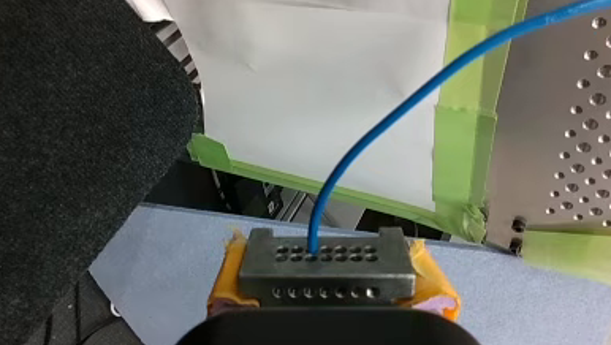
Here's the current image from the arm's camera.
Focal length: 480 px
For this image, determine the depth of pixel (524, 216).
39.1 centimetres
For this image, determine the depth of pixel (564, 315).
45.4 centimetres
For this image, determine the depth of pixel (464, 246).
44.5 centimetres
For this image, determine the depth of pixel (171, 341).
77.2 centimetres
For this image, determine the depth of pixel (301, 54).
39.1 centimetres
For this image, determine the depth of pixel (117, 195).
44.2 centimetres
